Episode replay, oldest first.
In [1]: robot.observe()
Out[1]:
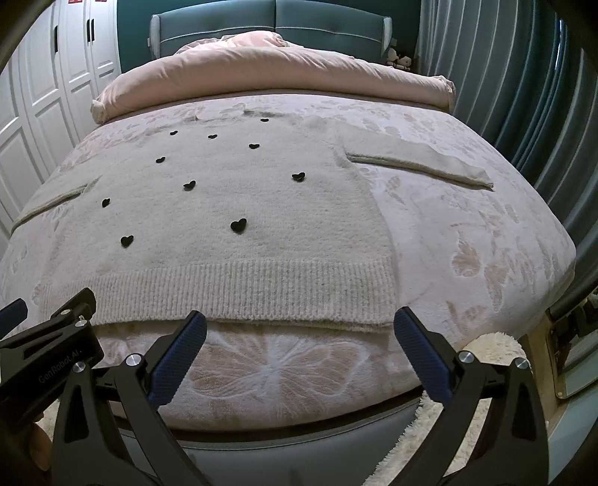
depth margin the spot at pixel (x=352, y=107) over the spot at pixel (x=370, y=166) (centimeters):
25.0
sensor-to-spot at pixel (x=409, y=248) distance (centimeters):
25.8
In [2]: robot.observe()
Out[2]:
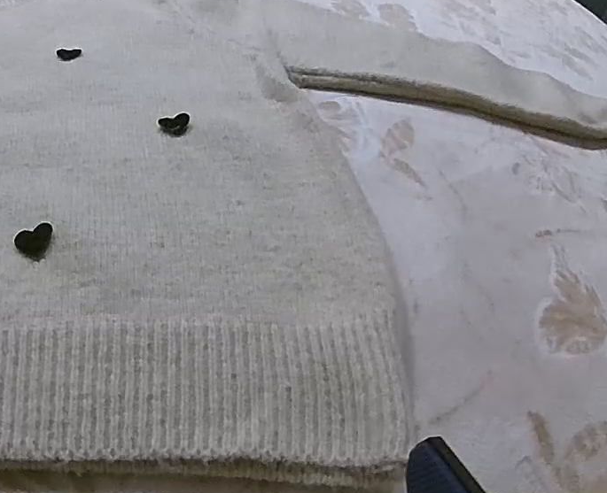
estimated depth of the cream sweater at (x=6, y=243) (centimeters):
22.6
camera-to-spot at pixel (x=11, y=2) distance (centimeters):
42.9
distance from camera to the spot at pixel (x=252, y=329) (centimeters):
22.3
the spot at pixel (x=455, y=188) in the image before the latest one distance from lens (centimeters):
36.3
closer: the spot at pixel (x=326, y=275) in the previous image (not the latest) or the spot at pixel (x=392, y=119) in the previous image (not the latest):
spot at pixel (x=326, y=275) in the previous image (not the latest)
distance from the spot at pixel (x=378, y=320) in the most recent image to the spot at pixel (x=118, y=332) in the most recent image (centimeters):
10.9
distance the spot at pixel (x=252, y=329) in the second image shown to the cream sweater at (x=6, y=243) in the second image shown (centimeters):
12.1
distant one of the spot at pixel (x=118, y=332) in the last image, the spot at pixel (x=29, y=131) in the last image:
spot at pixel (x=29, y=131) in the last image
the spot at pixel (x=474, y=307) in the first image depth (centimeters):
20.5
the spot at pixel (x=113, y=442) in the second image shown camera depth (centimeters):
17.6
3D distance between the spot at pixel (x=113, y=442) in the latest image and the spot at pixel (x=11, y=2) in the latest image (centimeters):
44.5
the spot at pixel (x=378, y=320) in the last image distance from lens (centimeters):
23.3
